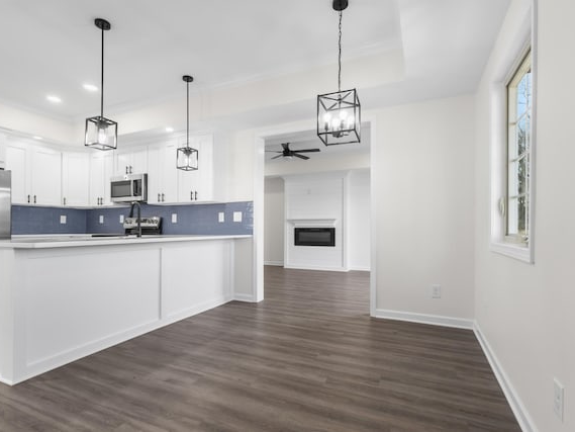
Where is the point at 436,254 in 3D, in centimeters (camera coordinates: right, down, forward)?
(152, 40, 335)

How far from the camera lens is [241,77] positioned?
12.0 ft

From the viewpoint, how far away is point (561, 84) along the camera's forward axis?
1322 mm

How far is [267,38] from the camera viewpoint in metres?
2.93

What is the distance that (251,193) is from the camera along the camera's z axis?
429 centimetres

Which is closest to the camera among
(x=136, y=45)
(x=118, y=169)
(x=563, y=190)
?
(x=563, y=190)

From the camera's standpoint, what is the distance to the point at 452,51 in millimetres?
2521

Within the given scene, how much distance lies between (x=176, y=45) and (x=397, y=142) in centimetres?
243

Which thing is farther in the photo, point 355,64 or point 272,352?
point 355,64

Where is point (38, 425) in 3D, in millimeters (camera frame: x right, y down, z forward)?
(-1242, 1044, 1571)

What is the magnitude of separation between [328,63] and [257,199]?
6.16 feet

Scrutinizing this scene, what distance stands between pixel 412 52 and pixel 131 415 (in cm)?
306

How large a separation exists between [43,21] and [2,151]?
2.47 metres

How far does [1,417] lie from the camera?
162 cm

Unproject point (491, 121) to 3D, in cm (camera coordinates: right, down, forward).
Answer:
(158, -73, 254)

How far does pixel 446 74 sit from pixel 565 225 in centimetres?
206

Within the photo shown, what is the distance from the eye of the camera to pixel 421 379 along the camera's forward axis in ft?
6.91

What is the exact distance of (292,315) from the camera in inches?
143

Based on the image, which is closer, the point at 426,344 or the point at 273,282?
the point at 426,344

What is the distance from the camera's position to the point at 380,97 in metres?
3.31

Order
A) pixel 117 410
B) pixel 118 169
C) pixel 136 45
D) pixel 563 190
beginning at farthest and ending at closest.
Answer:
pixel 118 169, pixel 136 45, pixel 117 410, pixel 563 190

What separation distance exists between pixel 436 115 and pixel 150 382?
3461 mm

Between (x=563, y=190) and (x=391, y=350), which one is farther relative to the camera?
(x=391, y=350)
